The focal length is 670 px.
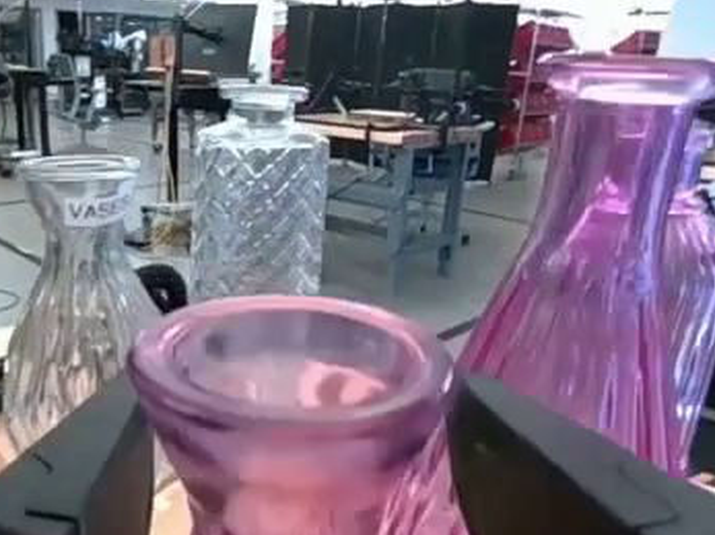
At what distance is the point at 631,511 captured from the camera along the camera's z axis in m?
0.066

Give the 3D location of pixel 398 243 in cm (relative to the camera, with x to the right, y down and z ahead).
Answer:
(20.3, -12.4, 373.8)

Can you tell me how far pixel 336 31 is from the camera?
13.486 feet

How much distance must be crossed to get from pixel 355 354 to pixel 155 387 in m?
0.037

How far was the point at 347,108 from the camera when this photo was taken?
13.337ft

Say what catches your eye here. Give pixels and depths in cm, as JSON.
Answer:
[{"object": "pink vase", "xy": [289, 457], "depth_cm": 8.7}]

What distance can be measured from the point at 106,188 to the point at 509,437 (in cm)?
15.0

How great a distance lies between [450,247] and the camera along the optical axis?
421.7cm

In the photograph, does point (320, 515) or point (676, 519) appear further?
point (320, 515)

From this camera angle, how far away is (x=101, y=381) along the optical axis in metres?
0.199

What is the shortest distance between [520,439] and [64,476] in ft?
0.172

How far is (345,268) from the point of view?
3947mm

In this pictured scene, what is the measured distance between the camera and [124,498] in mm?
82

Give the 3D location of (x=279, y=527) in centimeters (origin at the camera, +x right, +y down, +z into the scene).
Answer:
(-1.1, 3.7, 9.3)

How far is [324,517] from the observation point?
0.307 ft

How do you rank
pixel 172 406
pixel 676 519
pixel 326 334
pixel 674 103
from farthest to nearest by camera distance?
pixel 674 103, pixel 326 334, pixel 172 406, pixel 676 519

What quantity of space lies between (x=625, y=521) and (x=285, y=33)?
442.9cm

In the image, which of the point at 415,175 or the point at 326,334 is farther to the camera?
the point at 415,175
